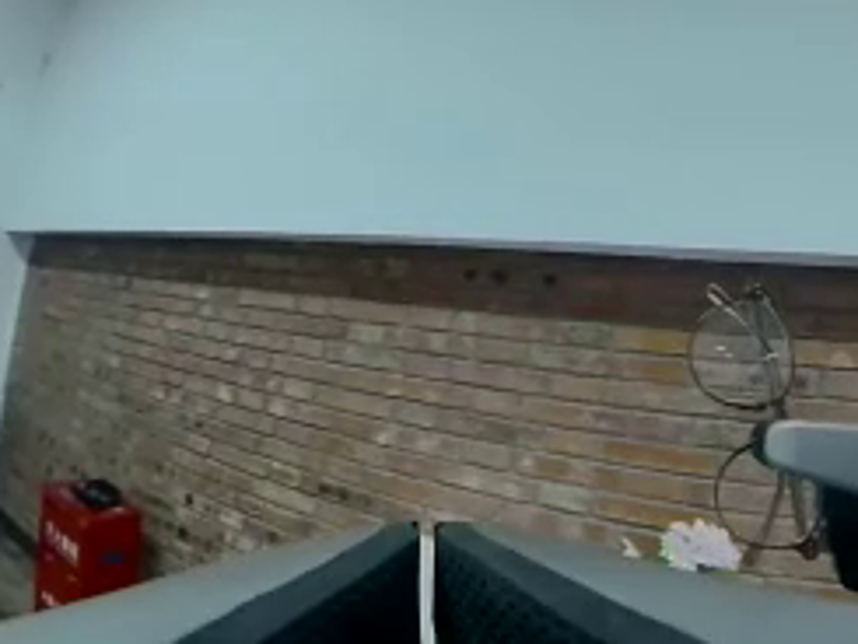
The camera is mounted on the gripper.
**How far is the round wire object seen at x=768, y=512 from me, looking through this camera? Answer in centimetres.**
84.0

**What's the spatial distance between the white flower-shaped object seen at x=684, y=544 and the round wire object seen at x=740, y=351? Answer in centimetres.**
39.2

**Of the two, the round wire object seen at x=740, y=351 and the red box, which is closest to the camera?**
round wire object

